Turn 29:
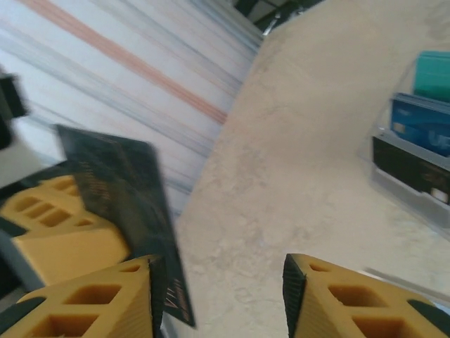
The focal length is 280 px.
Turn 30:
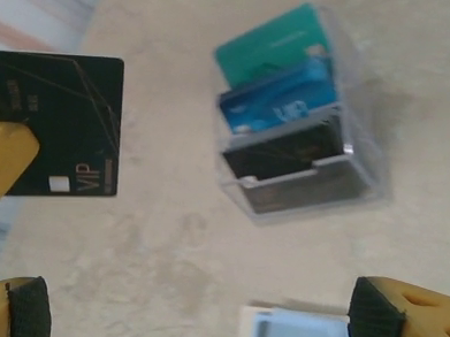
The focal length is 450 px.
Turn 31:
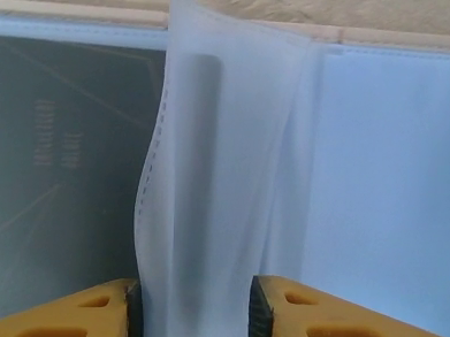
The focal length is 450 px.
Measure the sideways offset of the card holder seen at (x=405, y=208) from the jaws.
right by 56 mm

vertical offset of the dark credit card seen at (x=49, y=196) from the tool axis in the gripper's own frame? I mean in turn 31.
up by 9 mm

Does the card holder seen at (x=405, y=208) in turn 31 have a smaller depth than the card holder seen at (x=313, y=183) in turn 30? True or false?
true

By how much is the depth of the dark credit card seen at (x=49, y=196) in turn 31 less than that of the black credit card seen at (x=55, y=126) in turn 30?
68 mm

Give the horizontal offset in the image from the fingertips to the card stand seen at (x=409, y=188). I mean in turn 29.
right by 156 mm

